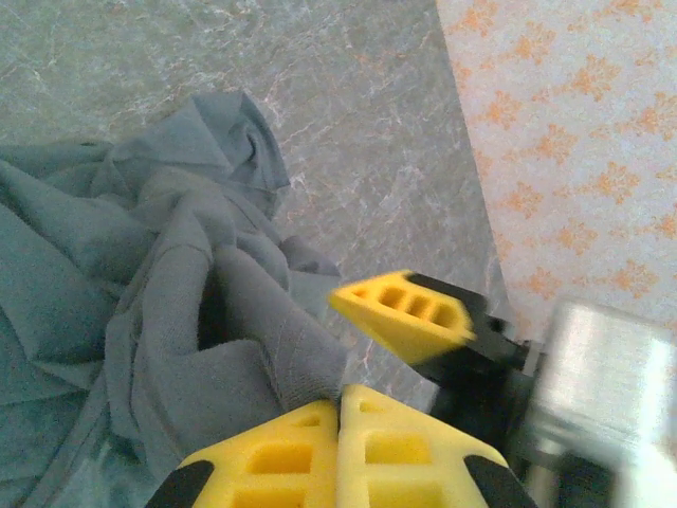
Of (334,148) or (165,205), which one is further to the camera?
(334,148)

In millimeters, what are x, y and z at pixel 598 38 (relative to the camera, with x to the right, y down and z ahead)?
(339, -276, 527)

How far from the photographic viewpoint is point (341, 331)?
0.400 m

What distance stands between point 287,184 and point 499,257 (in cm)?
48.3

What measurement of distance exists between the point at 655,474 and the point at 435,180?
1.569 ft

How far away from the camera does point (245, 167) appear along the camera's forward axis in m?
0.337

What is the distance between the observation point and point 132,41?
0.944 feet

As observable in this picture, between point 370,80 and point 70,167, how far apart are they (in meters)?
0.336

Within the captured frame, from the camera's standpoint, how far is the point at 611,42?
51.9 cm

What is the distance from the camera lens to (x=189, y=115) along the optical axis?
273 mm

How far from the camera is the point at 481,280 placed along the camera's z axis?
23.85 inches

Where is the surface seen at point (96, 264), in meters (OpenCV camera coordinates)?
(-0.114, 0.004, 0.199)

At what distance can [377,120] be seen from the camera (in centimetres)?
46.9

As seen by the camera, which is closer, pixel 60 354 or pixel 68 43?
pixel 60 354

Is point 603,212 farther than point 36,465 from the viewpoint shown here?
Yes

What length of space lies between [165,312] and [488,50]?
64.4 centimetres

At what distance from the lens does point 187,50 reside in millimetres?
316
